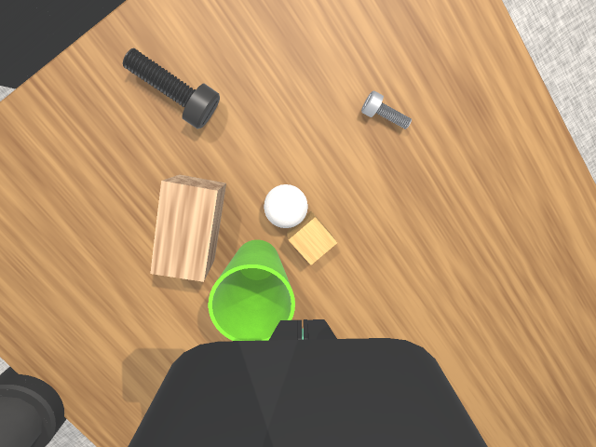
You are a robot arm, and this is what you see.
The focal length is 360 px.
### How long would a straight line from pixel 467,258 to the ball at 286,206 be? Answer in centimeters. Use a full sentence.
The distance of pixel 467,258 from the ball at 286,206 is about 21.8 cm.

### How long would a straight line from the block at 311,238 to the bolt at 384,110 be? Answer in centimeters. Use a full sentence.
The distance separating the block at 311,238 and the bolt at 384,110 is roughly 14.2 cm.

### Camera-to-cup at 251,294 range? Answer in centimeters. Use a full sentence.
The cup at 251,294 appears at a camera distance of 35.9 cm.

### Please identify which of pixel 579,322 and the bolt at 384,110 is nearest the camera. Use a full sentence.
Between pixel 579,322 and the bolt at 384,110, the one closer to the camera is the bolt at 384,110.

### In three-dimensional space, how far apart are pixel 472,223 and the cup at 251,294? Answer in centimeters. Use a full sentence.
Between pixel 472,223 and the cup at 251,294, the distance is 24.9 cm.

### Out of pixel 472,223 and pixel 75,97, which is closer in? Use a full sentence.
Between pixel 75,97 and pixel 472,223, the nearer to the camera turns out to be pixel 75,97.

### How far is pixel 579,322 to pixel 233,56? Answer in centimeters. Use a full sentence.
distance from pixel 579,322 to pixel 233,56 is roughly 49.2 cm

